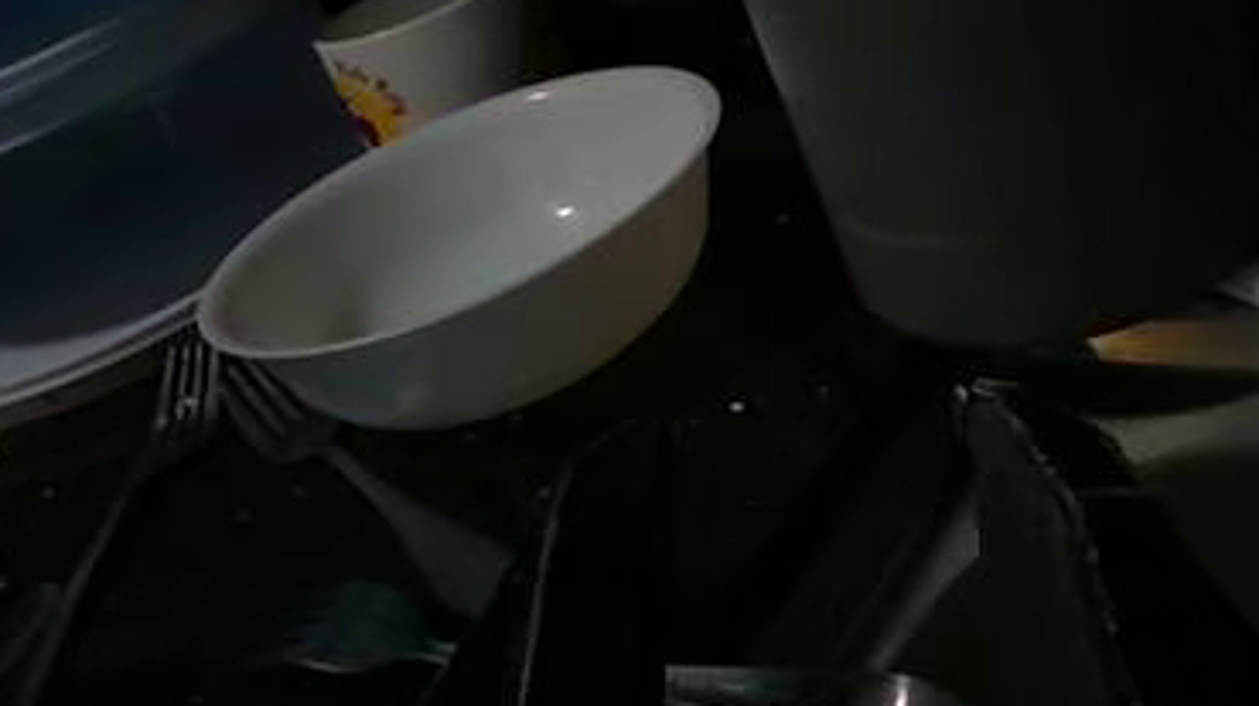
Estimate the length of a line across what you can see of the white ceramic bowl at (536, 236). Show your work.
Actual size ~ 12.2 cm
Edges: (270, 363), (704, 156)
Size in pixels = sqrt((704 - 270)**2 + (363 - 156)**2) = 481 px
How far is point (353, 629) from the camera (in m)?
0.305
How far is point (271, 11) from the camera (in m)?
0.513
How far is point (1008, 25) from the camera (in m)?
0.280
